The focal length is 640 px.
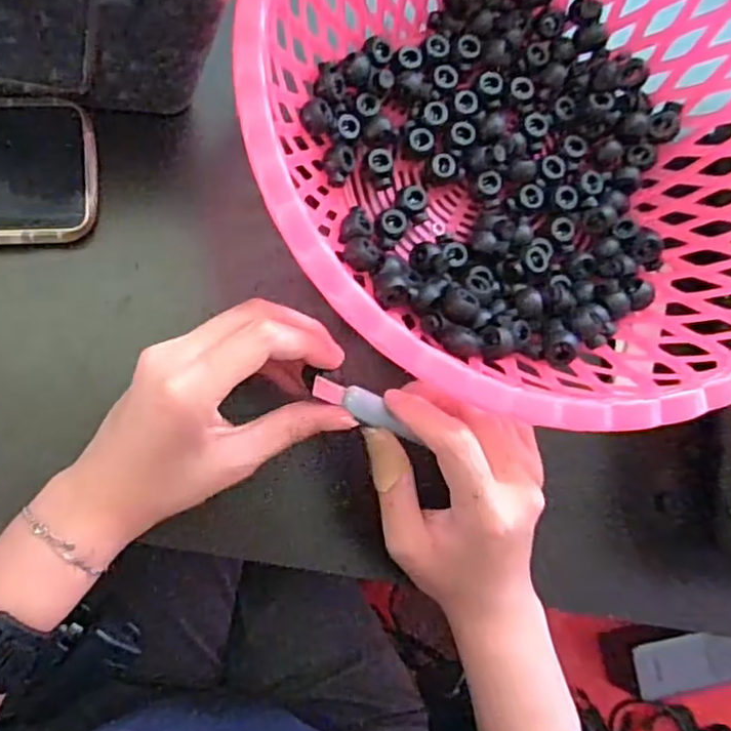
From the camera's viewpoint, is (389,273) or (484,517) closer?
(484,517)

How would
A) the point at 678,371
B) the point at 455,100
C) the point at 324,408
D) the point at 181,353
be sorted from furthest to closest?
the point at 455,100 > the point at 678,371 > the point at 324,408 > the point at 181,353

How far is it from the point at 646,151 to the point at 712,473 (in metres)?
0.188

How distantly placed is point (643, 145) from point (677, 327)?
117mm

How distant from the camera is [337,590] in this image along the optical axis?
49.6cm

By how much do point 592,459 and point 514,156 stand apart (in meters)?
0.190

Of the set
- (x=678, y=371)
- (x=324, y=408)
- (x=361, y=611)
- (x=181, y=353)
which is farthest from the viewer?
(x=361, y=611)

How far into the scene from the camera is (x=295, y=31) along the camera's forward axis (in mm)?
330

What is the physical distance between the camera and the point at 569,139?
40.7 cm

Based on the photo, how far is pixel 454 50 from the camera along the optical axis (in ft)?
1.281

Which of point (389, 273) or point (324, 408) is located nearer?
point (324, 408)

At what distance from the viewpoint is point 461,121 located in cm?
38.3

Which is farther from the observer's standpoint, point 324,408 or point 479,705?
point 479,705

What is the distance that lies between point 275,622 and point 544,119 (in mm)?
390

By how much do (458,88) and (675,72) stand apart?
0.423 feet

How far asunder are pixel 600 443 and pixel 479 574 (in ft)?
0.512

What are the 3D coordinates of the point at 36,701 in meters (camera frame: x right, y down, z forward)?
(-0.178, 0.182, 0.316)

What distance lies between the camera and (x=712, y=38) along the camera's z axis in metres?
0.405

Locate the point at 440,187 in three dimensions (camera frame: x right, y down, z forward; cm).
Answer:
(3.7, -10.2, 38.7)

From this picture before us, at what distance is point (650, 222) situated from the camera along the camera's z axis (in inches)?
16.44

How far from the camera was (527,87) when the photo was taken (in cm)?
39.9

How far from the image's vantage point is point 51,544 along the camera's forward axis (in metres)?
0.272

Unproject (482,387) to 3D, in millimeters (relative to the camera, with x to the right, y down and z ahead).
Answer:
(43, 9, 274)
